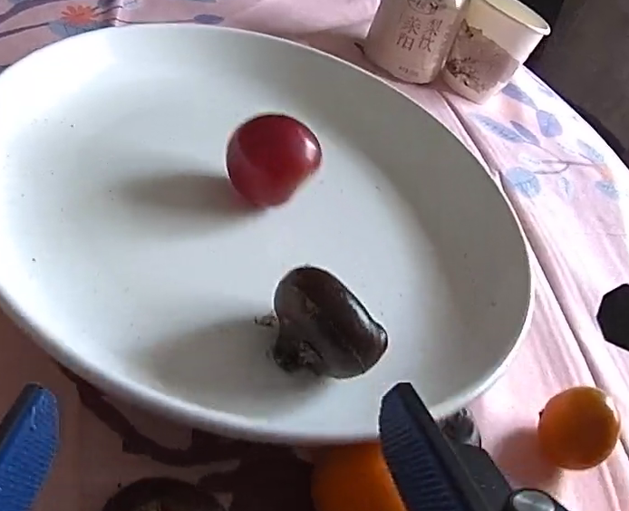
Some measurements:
nearer the camera? the spot at pixel (563, 190) or the spot at pixel (351, 10)
Format: JSON -> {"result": "spot at pixel (563, 190)"}
Which is the more distant of the spot at pixel (359, 0) and the spot at pixel (407, 165)? Format: JSON -> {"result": "spot at pixel (359, 0)"}
In terms of depth, which comes first from the camera: the spot at pixel (1, 303) or the spot at pixel (390, 288)? Format: JSON -> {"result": "spot at pixel (1, 303)"}
Please estimate how far the spot at pixel (359, 0) lies from the spot at pixel (390, 288). Measure in inches. Format: JSON -> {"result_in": 15.0}
